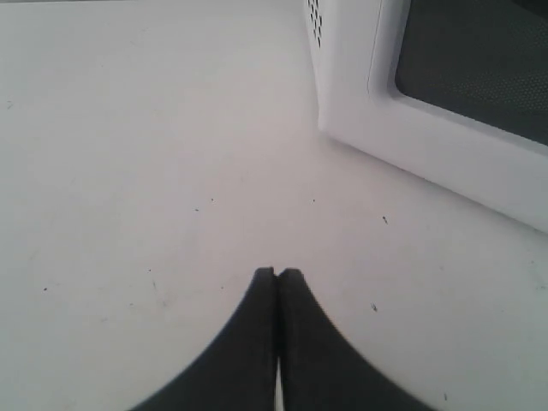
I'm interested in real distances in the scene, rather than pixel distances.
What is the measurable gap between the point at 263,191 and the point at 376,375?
0.269 m

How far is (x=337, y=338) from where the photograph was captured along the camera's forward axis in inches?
3.22

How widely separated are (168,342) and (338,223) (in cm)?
14.2

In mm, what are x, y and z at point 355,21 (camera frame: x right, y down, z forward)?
(57, -112, 290)

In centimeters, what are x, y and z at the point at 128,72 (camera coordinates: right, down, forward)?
(-16.6, -13.2, 48.9)

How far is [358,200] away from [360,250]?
2.00 inches

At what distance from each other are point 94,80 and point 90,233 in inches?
9.53

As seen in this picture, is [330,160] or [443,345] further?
[330,160]

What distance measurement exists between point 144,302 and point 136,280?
1.8 centimetres

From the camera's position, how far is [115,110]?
0.426 meters

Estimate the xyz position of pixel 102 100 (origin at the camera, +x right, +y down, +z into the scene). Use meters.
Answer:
(-0.177, -0.089, 0.440)

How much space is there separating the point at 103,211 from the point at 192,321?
121 mm

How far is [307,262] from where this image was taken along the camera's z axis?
0.920 feet

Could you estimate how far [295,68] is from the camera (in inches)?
19.67

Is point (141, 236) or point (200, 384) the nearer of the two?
point (200, 384)

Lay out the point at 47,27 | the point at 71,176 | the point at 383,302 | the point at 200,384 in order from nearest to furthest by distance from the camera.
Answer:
the point at 200,384 < the point at 383,302 < the point at 71,176 < the point at 47,27

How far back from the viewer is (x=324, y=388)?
2.54 inches

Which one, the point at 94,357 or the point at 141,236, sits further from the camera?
the point at 141,236

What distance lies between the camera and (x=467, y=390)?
0.715 ft

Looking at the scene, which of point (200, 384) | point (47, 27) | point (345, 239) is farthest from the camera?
point (47, 27)

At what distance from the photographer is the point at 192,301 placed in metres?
0.257

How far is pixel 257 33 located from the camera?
0.583 metres

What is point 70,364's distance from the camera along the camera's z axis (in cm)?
22.6
